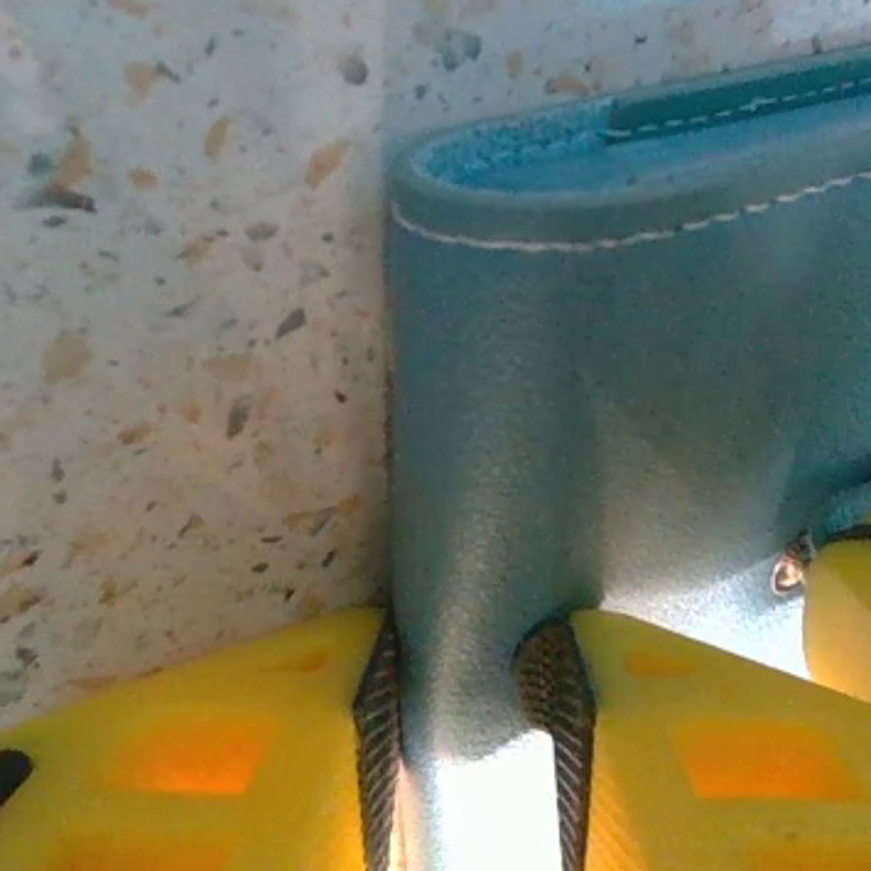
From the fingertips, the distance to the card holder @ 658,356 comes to 3.9cm.
